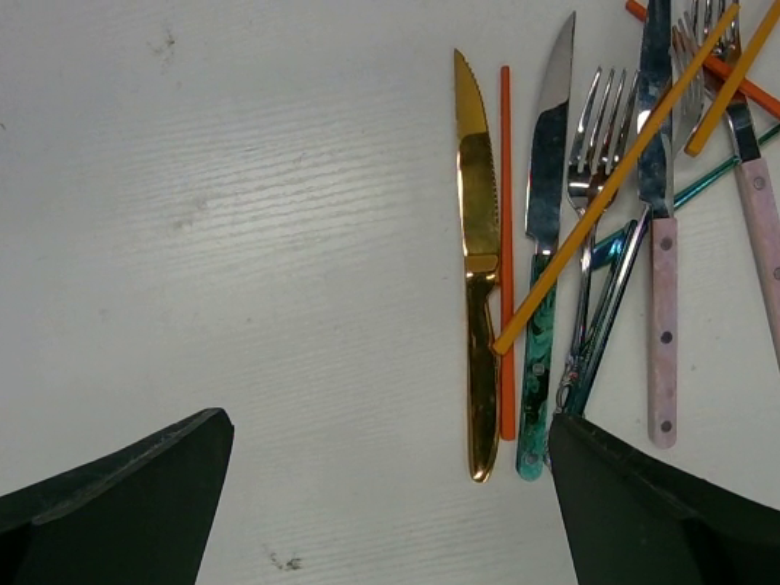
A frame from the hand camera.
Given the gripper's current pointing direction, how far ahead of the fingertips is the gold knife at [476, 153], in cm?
Approximately 17.8 cm.
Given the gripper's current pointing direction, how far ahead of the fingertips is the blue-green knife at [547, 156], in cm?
Approximately 17.6 cm.
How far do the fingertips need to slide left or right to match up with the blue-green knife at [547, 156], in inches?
Close to 2.9 in to the right.
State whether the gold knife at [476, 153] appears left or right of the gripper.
Right, as far as I can tell.
